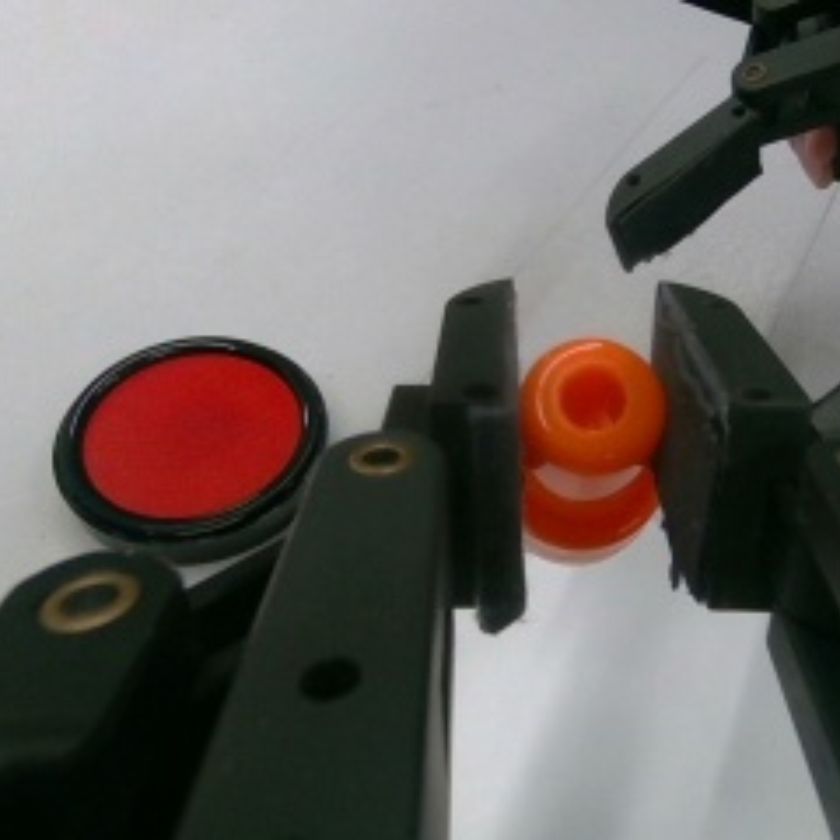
Laying a cloth over one half of the frame, right or left, which half leaves the red disc near <194, 428> covered?
left
To widen the gap between the red disc near <194, 428> and the orange plastic stamp near <589, 386>, which way in the picture should the red disc near <194, 428> be slid, right or left?
left
Which half of the photo could you skip when looking for the orange plastic stamp near <589, 386>, right or left?
left
